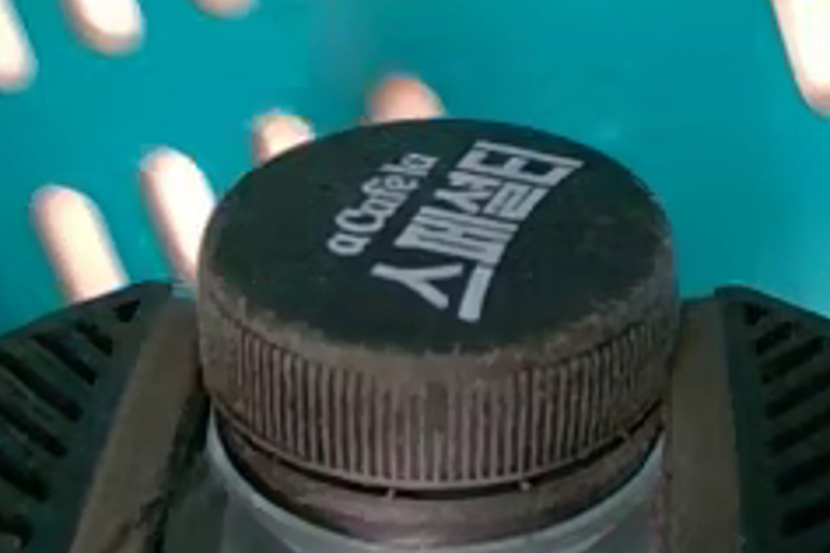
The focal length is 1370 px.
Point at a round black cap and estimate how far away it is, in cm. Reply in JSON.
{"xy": [436, 299], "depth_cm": 10.5}
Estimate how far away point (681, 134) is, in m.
0.181
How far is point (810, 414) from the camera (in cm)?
10.4
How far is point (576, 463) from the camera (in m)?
0.105
